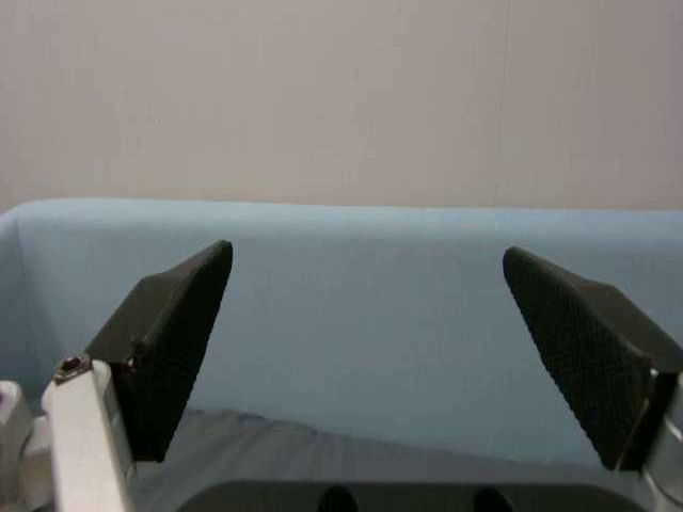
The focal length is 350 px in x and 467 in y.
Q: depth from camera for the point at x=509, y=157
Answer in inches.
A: I'd say 27.9 in.
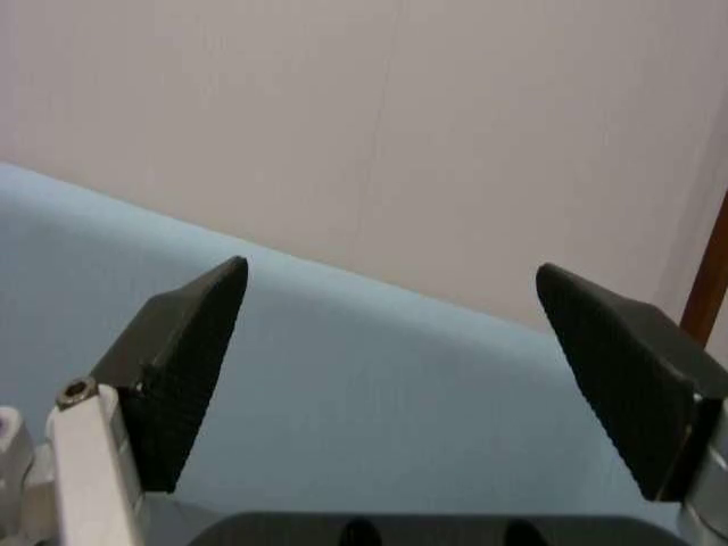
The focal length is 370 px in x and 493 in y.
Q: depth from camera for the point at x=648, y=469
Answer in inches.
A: I'd say 3.3 in.
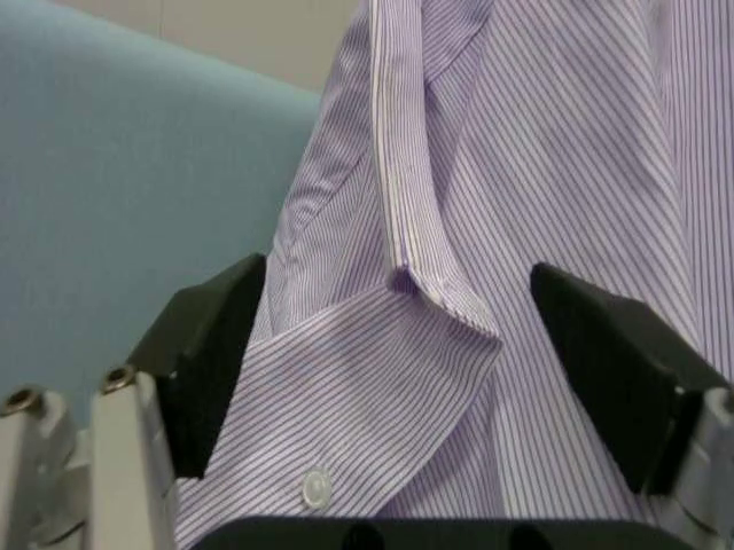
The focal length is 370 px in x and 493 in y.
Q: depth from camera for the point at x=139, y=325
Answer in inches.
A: I'd say 13.9 in.
